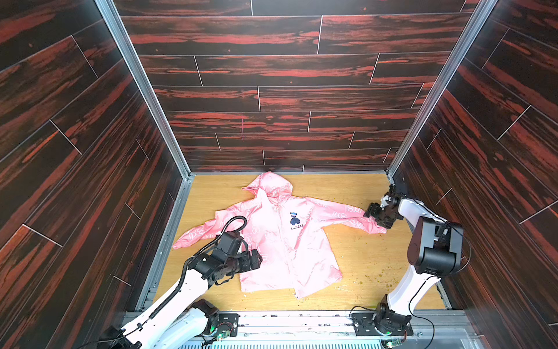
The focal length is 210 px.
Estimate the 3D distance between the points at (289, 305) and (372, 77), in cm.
94.0
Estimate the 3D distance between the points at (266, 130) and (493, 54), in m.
0.818
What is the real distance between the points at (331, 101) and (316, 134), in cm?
16.5
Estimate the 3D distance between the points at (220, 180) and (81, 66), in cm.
71.0
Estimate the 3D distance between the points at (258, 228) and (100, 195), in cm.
58.2
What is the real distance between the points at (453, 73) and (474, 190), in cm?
45.9
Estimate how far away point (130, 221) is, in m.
0.799
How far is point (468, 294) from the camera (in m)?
0.758
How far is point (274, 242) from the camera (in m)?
0.948
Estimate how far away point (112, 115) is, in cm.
72.0
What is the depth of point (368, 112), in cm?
95.8
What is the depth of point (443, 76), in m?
0.822
